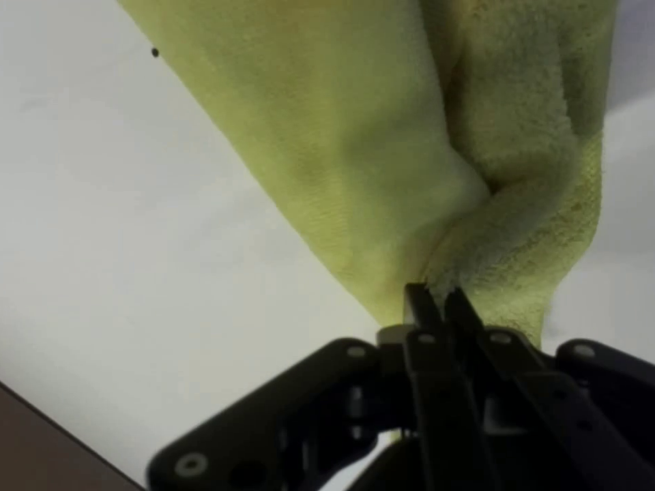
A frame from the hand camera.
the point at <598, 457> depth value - 77 millimetres
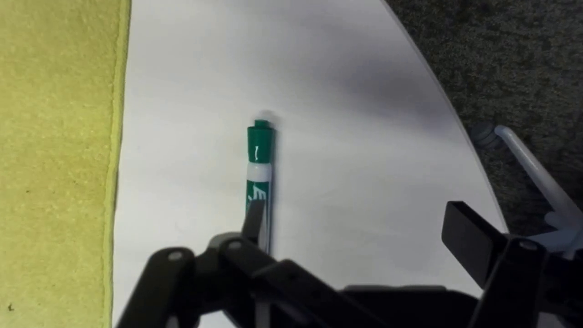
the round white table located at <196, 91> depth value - 232 millimetres
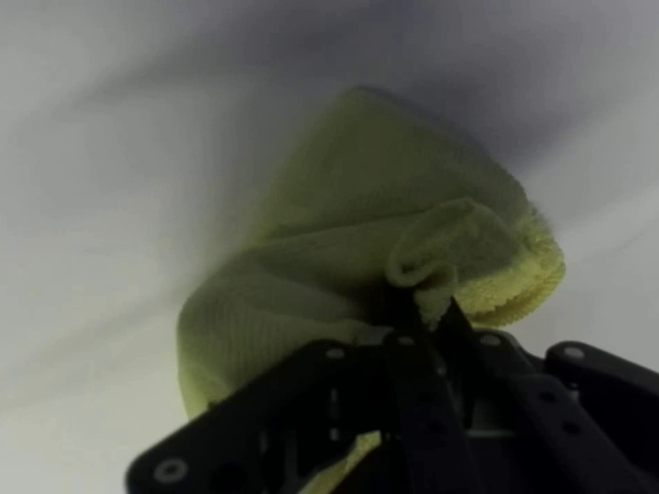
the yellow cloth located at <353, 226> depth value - 164 millimetres
